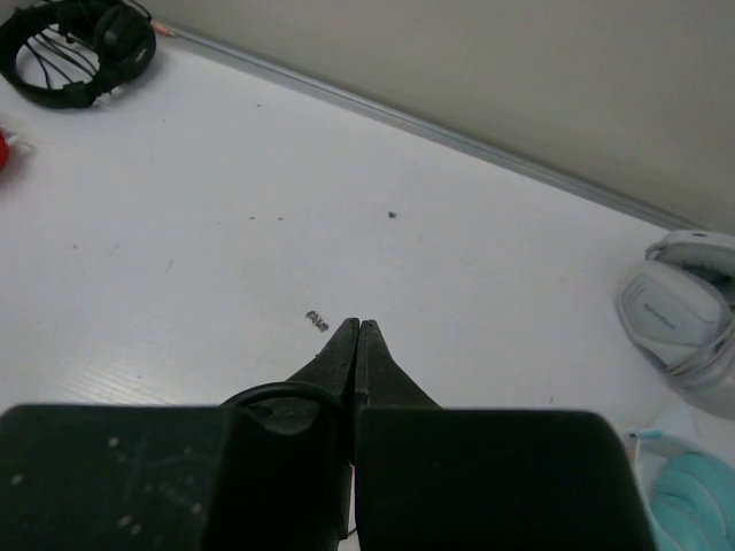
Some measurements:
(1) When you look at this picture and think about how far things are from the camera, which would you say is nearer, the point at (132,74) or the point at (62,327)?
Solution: the point at (62,327)
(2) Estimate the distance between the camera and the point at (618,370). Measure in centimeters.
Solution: roughly 50.2 centimetres
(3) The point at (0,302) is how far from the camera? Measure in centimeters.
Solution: roughly 44.9 centimetres
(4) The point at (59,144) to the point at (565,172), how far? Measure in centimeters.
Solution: roughly 67.3 centimetres
